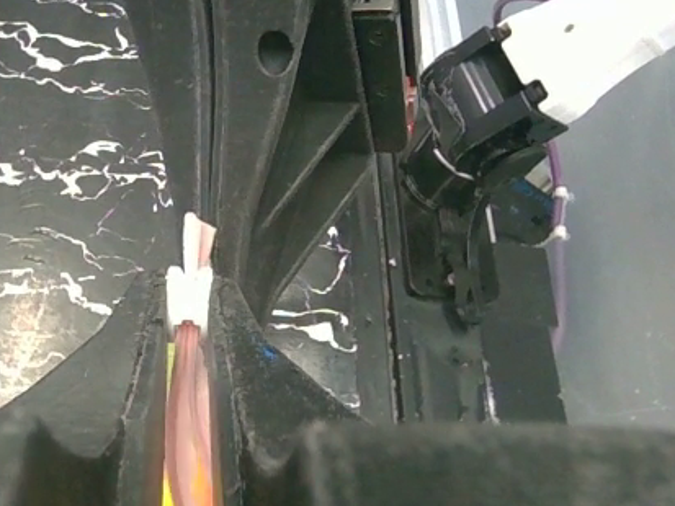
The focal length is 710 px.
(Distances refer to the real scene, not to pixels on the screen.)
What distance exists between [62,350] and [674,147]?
21.60 inches

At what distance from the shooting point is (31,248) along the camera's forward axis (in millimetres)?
467

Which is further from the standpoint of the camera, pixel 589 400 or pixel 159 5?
pixel 589 400

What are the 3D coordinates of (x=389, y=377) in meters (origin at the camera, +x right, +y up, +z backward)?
(0.033, -0.086, -0.515)

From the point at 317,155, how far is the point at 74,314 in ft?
1.097

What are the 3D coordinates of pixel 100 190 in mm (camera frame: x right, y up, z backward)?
(-175, 46, -500)

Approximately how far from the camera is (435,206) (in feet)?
1.836

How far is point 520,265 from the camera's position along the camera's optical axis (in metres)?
0.580

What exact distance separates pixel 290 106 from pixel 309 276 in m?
0.347

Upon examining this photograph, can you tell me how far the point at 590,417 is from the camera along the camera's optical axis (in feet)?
1.789

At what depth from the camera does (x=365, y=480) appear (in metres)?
0.033

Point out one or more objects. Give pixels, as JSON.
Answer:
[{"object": "zipper", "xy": [193, 492]}]

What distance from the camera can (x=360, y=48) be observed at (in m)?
0.177

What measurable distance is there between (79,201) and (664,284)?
1.503 ft

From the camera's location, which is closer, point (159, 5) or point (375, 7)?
point (159, 5)

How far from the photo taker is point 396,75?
7.29 inches

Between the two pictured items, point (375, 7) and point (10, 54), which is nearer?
point (375, 7)

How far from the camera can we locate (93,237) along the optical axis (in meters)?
0.484
